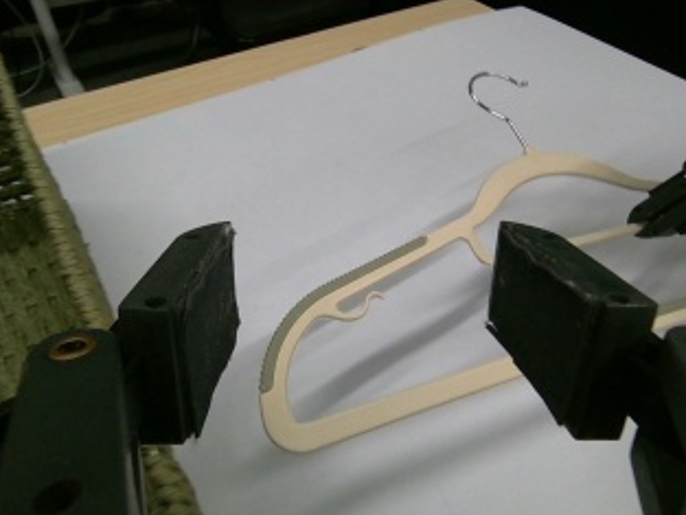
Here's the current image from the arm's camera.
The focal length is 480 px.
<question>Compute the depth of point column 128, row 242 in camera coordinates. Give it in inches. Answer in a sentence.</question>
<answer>In this image, the depth of point column 128, row 242 is roughly 12.2 inches.</answer>
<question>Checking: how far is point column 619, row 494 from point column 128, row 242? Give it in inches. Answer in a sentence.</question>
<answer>The 3D distance between point column 619, row 494 and point column 128, row 242 comes to 12.4 inches.</answer>
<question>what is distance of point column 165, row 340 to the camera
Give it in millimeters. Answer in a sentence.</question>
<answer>The camera sees point column 165, row 340 at a depth of 72 millimeters.</answer>
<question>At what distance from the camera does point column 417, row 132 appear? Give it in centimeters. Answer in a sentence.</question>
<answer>The camera sees point column 417, row 132 at a depth of 42.5 centimeters.</answer>
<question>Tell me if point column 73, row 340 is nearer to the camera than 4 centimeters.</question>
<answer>no</answer>
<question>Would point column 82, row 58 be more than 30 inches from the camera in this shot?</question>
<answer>yes</answer>
